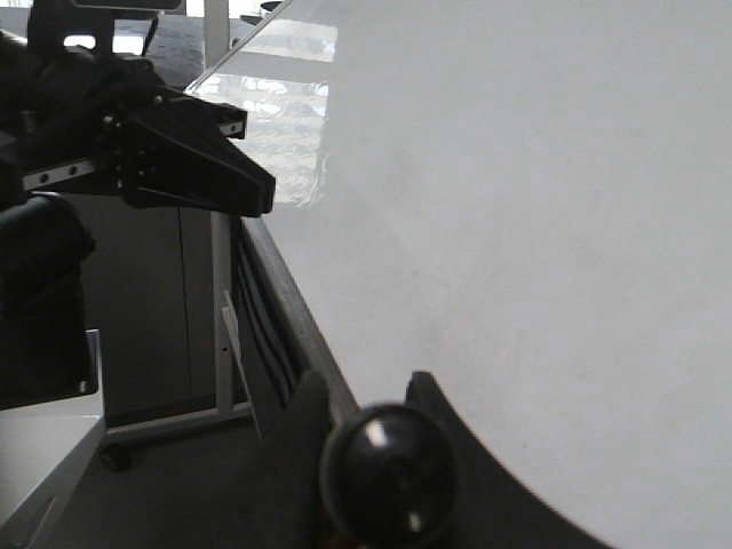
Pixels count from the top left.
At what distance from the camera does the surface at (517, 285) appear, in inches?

Roughly 13.5 in from the viewpoint.

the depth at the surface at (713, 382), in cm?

Depth: 25.8 cm.

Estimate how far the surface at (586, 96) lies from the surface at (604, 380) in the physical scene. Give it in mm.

Straight line: 201 mm.

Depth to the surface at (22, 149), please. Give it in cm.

Roughly 24.3 cm.

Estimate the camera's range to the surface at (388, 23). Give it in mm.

I'd estimate 605 mm.

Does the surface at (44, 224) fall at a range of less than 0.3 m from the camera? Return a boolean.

False

